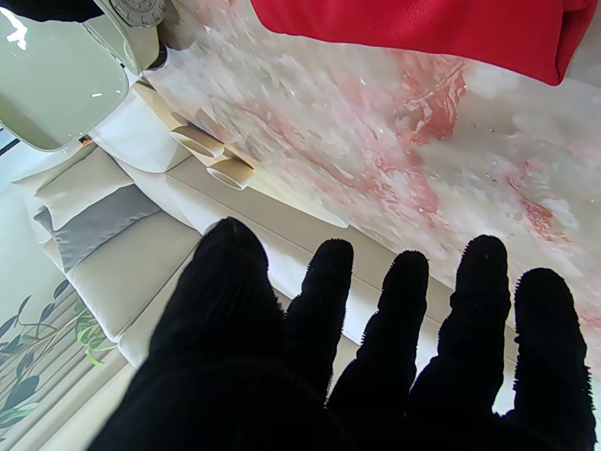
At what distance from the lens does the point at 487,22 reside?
0.134 metres

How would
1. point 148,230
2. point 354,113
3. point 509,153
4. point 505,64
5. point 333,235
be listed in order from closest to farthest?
1. point 505,64
2. point 509,153
3. point 354,113
4. point 333,235
5. point 148,230

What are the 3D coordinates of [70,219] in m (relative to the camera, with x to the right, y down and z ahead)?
(-0.474, -0.012, 0.759)

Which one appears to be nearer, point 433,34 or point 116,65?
point 433,34

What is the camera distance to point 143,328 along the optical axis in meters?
0.547

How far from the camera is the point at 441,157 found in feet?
0.827

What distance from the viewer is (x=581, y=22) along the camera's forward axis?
119 mm

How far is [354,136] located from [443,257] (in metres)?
0.170

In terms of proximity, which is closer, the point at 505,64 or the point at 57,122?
the point at 505,64

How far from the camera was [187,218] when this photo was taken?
67.1 centimetres

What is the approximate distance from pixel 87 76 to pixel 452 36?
2.049ft

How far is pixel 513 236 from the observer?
25.5 centimetres

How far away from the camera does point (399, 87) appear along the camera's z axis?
0.232 meters

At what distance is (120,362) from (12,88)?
0.456 m

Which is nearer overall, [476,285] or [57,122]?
[476,285]

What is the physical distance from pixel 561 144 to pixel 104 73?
0.660 m

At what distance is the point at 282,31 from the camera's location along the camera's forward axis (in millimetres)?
218

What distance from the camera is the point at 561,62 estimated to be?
0.432ft

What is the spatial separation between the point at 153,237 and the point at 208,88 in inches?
11.68

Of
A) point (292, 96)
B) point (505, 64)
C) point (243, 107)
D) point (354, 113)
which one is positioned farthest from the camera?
point (243, 107)

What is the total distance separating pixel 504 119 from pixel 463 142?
0.125 feet

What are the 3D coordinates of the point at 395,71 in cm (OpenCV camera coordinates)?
(6.4, -10.2, 22.4)

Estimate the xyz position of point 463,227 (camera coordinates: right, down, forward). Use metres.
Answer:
(0.149, 0.001, 0.298)
